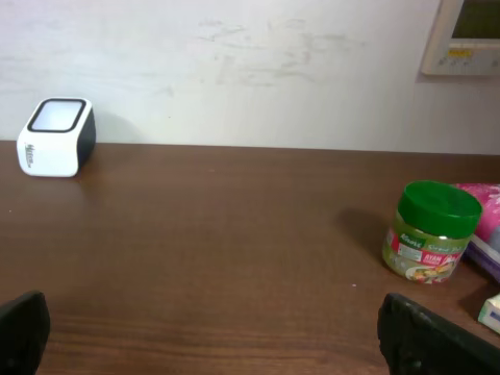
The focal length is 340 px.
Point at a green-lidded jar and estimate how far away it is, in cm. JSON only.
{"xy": [438, 215], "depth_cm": 29.4}
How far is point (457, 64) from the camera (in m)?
0.54
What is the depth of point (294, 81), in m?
0.57
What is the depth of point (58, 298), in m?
0.31
